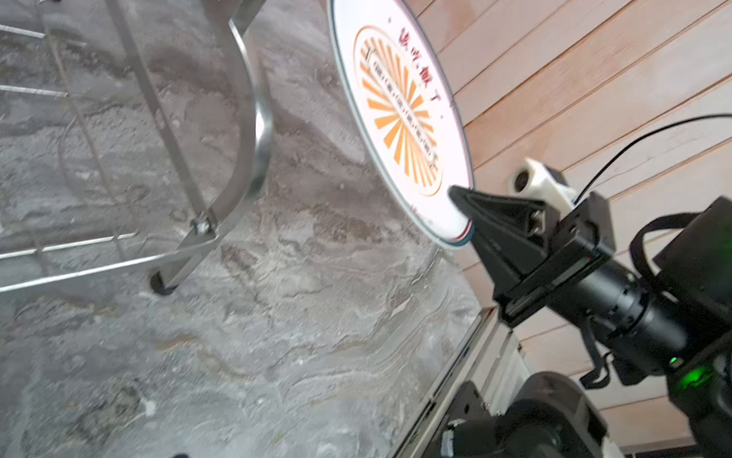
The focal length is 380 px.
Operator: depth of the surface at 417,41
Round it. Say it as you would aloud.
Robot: Thirty-one centimetres
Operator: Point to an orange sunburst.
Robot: 397,101
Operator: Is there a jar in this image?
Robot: No
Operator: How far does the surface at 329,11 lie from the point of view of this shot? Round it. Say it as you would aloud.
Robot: Twenty centimetres
